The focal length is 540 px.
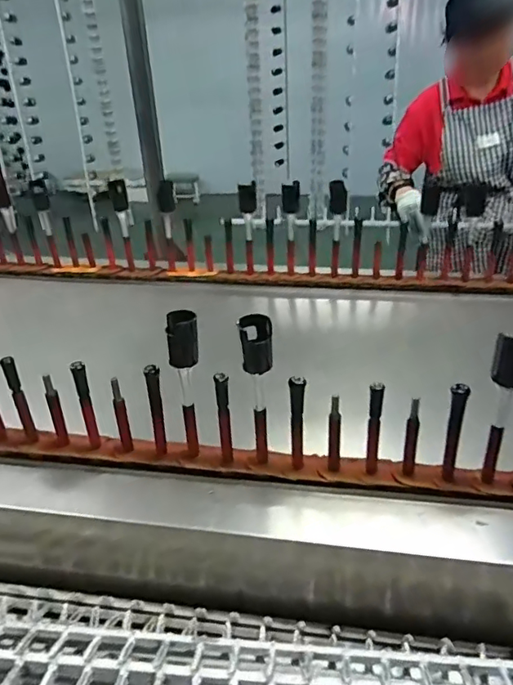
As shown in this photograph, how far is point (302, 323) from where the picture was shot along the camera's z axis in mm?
1368

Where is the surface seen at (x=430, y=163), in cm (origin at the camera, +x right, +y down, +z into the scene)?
(54.5, -56.0, 167.6)

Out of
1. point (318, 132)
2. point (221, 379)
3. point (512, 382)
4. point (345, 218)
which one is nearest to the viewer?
point (512, 382)

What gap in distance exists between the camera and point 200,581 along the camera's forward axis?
2.695ft

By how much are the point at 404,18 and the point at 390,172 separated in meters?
0.981

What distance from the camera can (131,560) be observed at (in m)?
0.844

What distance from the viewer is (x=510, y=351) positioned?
0.644m

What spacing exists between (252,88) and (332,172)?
0.571 meters

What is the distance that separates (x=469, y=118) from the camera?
1.590 m

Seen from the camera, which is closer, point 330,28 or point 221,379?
point 221,379

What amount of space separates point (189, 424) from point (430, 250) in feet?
2.584

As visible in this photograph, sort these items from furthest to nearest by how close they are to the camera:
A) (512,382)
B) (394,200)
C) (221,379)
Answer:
1. (394,200)
2. (221,379)
3. (512,382)

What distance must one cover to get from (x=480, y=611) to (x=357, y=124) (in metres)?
2.286

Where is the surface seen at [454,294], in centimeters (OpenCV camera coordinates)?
(47.7, -11.5, 129.1)

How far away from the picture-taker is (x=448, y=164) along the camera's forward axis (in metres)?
1.642

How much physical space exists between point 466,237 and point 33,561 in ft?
3.665

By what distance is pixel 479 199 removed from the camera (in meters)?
1.148

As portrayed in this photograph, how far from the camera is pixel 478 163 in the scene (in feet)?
5.297

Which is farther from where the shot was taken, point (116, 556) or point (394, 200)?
point (394, 200)

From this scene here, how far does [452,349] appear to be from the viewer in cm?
130.8

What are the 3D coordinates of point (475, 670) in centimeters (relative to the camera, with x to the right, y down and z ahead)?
(27.5, 41.3, 67.6)

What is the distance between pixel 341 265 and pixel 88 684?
975 millimetres

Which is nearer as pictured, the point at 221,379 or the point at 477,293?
the point at 221,379
